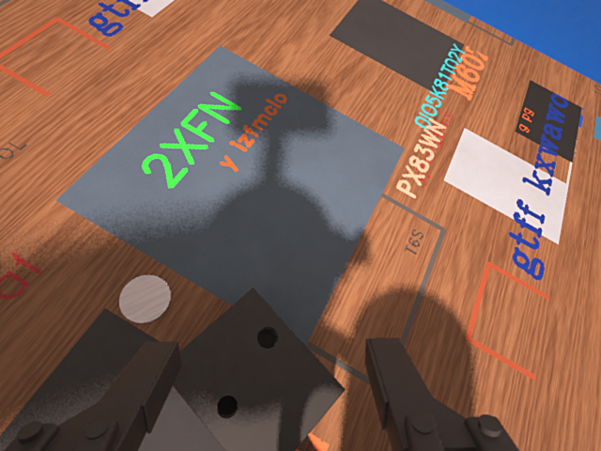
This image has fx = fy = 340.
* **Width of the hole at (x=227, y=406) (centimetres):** 0.9 cm
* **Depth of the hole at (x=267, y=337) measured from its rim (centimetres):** 1.0 cm
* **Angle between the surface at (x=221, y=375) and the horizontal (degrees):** 0°
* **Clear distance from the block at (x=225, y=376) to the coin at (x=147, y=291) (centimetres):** 2.3 cm
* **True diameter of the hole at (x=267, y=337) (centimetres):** 1.0 cm
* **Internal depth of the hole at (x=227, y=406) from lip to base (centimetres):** 1.6 cm
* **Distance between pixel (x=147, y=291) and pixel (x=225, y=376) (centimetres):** 6.2 cm
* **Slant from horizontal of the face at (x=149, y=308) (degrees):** 0°
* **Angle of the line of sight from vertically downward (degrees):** 26°
